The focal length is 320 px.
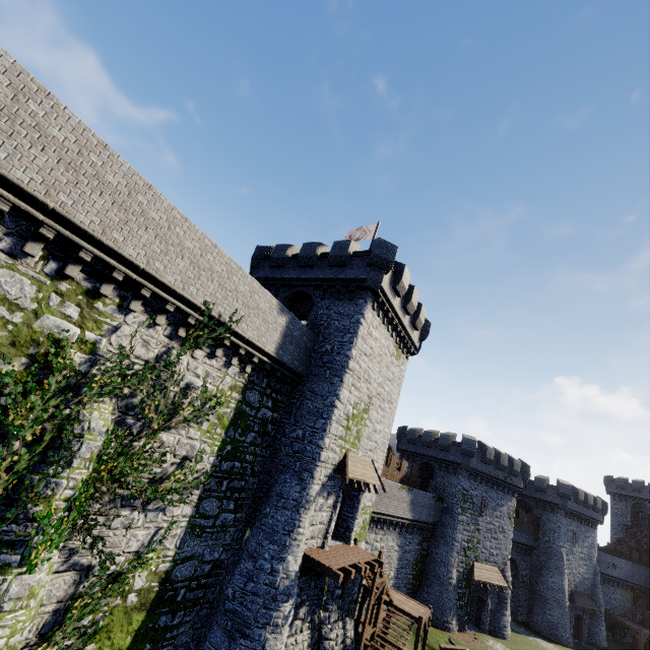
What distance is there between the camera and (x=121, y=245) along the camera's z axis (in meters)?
10.0

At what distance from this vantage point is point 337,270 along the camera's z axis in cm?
2072

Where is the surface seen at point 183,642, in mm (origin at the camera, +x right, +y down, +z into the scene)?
(-6018, 13481, 13805)

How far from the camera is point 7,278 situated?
830cm

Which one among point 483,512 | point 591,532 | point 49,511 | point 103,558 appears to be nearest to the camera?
point 49,511

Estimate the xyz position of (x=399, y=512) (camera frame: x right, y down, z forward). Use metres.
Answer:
(6.66, 16.73, 29.02)

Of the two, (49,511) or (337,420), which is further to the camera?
(337,420)

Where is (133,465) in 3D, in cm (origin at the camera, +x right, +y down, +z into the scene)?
(-671, 493, 1140)

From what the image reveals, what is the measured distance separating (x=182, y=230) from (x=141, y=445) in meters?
7.83

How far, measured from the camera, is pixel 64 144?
8641 millimetres

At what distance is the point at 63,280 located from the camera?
9.28m

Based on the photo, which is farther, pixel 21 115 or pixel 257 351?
pixel 257 351

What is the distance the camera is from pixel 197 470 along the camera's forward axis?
13227mm

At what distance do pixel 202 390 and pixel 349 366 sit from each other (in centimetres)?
804

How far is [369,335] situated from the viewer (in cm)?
1981

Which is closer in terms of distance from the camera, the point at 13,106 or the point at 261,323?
the point at 13,106

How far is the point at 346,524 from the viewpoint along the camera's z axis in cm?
2002

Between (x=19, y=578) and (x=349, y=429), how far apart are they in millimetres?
13896

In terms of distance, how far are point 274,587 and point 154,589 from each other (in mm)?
4703

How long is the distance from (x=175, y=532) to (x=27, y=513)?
5882 mm

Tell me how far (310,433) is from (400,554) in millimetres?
21427

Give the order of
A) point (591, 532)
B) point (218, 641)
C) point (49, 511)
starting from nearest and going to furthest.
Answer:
point (49, 511)
point (218, 641)
point (591, 532)

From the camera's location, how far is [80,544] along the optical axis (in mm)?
9906
